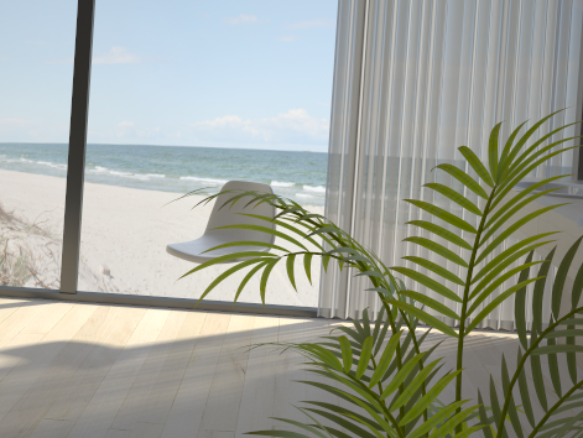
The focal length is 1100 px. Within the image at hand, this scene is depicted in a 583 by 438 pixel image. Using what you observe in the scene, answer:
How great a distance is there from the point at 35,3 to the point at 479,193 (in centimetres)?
1431

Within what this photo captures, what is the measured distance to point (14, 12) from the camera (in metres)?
14.9

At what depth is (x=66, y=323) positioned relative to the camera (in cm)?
499

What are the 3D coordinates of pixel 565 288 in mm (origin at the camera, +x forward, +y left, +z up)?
(5151, -1261, -316)

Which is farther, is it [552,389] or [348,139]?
[348,139]

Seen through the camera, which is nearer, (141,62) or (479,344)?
(479,344)

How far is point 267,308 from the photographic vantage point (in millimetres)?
5439

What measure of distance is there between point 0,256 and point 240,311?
1058 centimetres

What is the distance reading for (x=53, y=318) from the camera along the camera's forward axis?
16.6ft

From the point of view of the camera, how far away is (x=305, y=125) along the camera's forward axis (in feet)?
51.1

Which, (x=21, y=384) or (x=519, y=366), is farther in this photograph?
(x=21, y=384)

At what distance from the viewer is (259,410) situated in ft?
12.9

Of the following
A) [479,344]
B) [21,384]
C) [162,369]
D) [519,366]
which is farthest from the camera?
[479,344]

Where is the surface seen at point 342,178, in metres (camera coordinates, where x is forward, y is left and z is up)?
(5.28, -0.24, 0.19)

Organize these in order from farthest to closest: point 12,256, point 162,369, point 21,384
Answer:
point 12,256 > point 162,369 > point 21,384

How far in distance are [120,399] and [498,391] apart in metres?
1.47

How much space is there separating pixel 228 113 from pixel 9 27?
3.28 m

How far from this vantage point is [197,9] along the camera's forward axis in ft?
50.4

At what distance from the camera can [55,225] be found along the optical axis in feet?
50.7

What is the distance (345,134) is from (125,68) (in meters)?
10.6

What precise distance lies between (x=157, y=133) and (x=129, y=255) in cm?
179

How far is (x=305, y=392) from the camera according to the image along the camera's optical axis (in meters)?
4.19

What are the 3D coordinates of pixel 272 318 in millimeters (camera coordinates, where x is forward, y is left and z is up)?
(5384, 91, -475)
